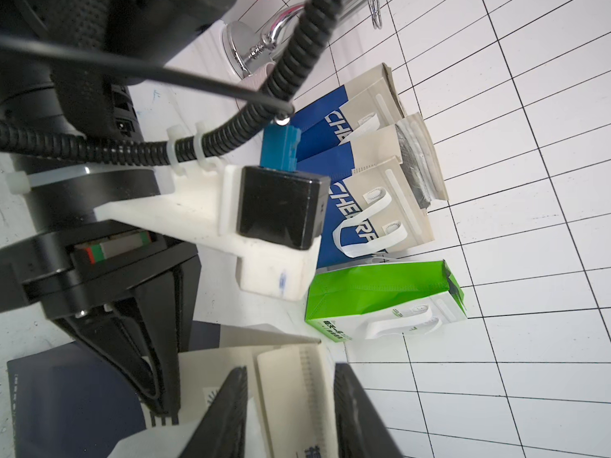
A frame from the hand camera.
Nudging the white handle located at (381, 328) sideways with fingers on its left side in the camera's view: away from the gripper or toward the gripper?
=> away from the gripper
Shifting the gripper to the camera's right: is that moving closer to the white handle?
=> yes
